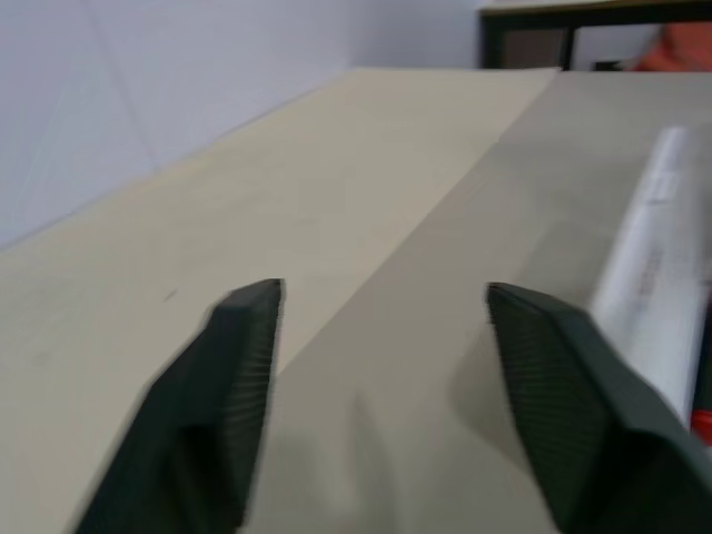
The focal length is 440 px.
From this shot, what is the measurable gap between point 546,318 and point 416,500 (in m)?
0.145

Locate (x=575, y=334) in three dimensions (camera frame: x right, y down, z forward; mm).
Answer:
(36, 11, 71)

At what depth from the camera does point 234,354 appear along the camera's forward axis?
69 mm

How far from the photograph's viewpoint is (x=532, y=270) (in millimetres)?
303

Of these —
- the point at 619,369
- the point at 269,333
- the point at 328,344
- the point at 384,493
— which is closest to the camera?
the point at 619,369

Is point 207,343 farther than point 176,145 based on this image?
No

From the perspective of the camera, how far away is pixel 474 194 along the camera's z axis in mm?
411

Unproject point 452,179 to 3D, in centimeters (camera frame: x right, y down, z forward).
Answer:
(9.7, -9.0, 44.2)

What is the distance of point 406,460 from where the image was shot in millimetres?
205

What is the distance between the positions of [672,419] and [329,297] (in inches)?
10.33

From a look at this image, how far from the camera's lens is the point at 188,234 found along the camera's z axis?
428 millimetres

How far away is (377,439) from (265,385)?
15.0 centimetres

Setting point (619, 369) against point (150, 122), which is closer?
point (619, 369)

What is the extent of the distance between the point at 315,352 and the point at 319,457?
0.073m

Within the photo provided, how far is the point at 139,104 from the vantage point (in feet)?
1.770

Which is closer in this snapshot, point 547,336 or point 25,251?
point 547,336

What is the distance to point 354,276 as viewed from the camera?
0.334 m

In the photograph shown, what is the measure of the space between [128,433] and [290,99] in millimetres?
747

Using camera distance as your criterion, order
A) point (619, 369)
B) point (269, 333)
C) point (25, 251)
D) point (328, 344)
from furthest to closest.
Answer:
1. point (25, 251)
2. point (328, 344)
3. point (269, 333)
4. point (619, 369)

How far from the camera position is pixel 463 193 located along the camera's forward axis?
0.417 meters

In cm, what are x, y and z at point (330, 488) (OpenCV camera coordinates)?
(-1.1, 10.0, 19.9)

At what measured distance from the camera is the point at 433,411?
0.224 m

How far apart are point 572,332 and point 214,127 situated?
646 millimetres
